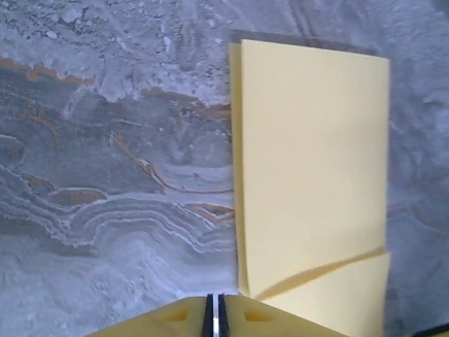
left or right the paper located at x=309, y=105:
right
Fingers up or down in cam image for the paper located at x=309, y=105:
up
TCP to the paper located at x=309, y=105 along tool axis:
4in
